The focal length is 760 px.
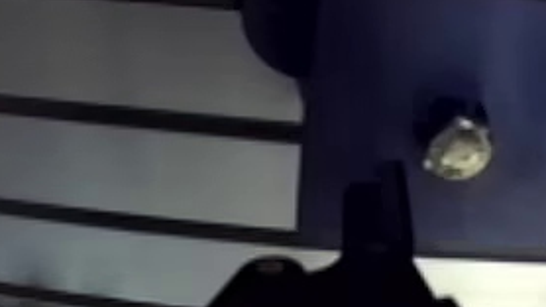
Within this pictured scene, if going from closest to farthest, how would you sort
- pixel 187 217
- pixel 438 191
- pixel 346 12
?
pixel 346 12 → pixel 438 191 → pixel 187 217

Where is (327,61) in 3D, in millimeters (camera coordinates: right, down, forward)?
(13, -22, 177)

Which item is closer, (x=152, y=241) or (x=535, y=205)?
(x=535, y=205)

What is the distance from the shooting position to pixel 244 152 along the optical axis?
0.916 feet

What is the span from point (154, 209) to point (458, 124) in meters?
0.154

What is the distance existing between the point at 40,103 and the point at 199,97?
2.51 inches

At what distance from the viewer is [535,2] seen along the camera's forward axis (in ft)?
0.541

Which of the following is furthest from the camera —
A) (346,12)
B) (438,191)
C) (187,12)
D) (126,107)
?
(126,107)

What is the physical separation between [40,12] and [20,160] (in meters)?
0.065

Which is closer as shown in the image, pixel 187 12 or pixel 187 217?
pixel 187 12

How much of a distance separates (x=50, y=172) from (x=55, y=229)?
1.17 inches

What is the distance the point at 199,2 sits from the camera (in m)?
0.250

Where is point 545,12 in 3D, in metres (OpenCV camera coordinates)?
(0.063, -0.033, 0.166)

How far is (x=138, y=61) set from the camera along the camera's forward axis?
0.855 ft

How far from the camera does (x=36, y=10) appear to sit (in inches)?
9.91

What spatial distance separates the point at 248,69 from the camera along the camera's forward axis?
0.260 meters

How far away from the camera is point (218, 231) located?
30.5 centimetres

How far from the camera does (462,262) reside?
0.304m

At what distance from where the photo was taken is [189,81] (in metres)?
0.263

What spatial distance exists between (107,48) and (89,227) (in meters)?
0.084

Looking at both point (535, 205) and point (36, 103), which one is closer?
point (535, 205)

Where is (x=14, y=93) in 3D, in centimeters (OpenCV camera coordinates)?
(-9.7, -2.1, 27.1)
